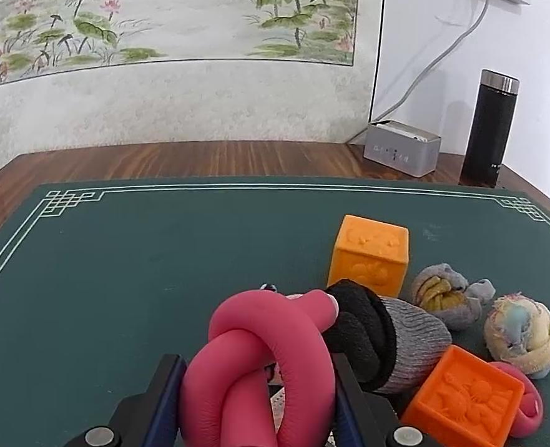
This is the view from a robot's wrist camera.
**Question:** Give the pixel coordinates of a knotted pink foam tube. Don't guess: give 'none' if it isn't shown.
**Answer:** column 261, row 386

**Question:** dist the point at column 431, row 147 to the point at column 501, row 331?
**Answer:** That's roughly 406 mm.

